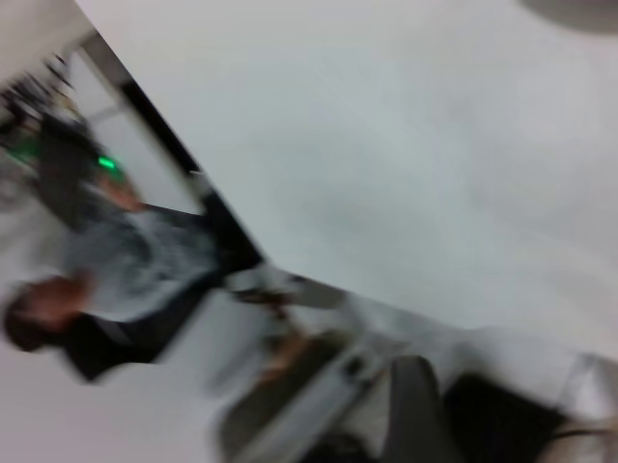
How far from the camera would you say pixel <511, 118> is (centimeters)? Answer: 35.0
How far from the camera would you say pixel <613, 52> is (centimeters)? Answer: 27.6
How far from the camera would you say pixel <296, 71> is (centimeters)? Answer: 47.5
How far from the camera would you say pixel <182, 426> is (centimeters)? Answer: 258.7
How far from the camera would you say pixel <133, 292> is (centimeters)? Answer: 203.1
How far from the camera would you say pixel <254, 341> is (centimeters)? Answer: 272.8
